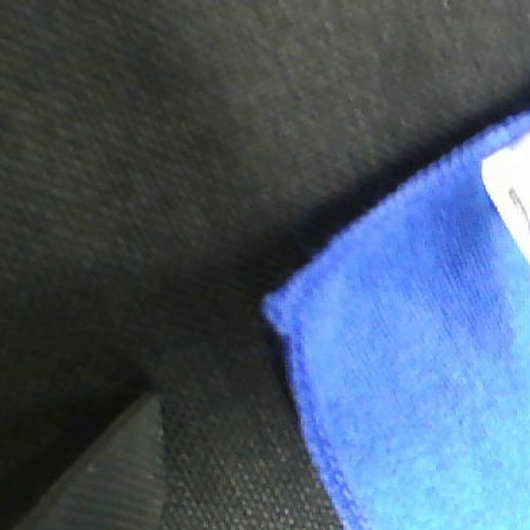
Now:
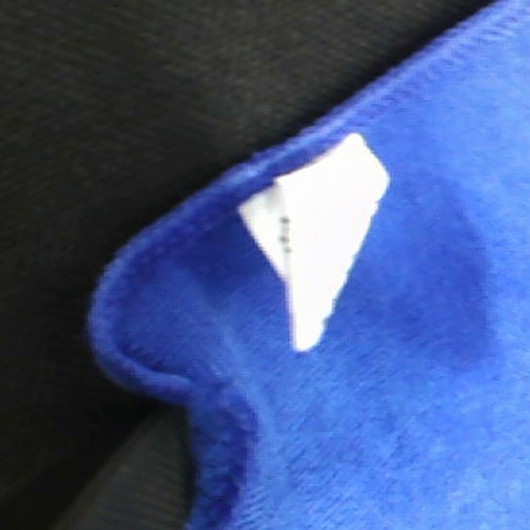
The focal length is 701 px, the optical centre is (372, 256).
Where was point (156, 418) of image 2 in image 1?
on the gripper
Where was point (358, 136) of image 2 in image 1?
out of view
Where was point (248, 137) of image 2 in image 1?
[483, 104]
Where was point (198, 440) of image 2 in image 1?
moved
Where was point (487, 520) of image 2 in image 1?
out of view
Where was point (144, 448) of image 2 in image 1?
on the gripper
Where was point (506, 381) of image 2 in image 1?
out of view
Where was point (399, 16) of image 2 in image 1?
out of view
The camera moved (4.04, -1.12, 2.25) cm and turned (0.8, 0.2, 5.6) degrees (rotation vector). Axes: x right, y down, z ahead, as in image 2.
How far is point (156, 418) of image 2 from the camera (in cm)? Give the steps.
Same point in image 1: it moves with the camera, so can't triangulate
Depth by eye ≈ 10.3 cm
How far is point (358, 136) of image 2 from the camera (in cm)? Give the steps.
Same point in image 1: out of view, so can't triangulate
Depth by eye ≈ 12.6 cm
